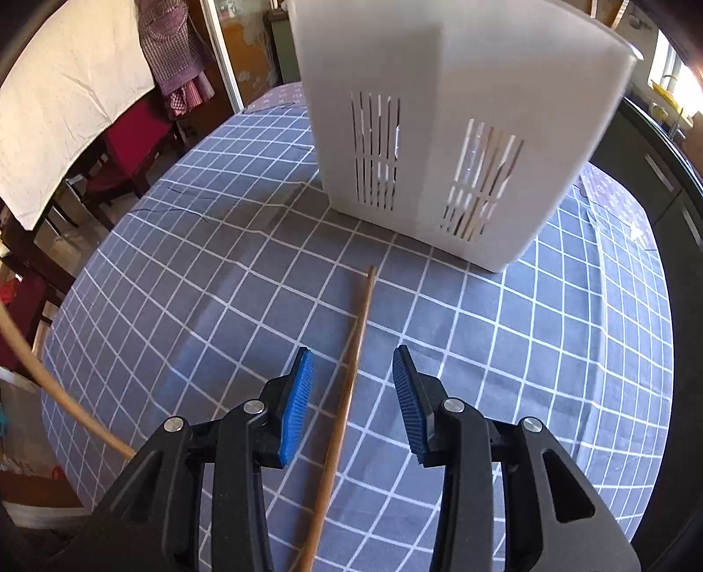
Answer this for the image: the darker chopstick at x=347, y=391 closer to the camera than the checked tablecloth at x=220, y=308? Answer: yes
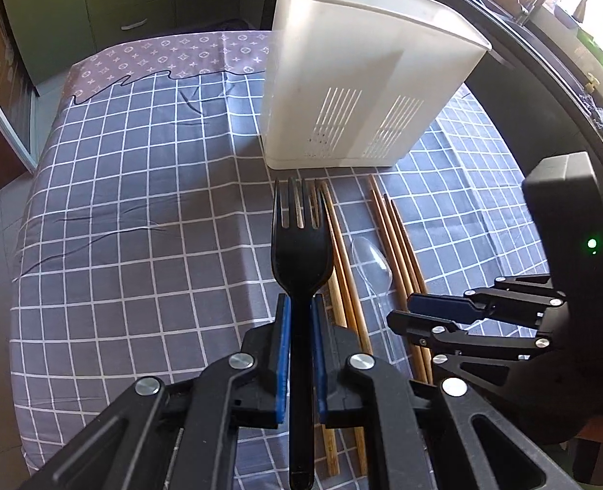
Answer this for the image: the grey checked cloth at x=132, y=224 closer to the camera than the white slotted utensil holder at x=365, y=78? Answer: no
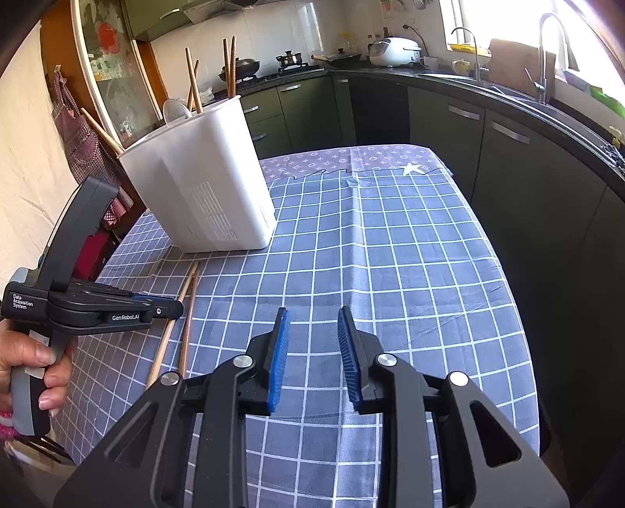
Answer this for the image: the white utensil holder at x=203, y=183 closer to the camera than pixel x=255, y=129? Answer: yes
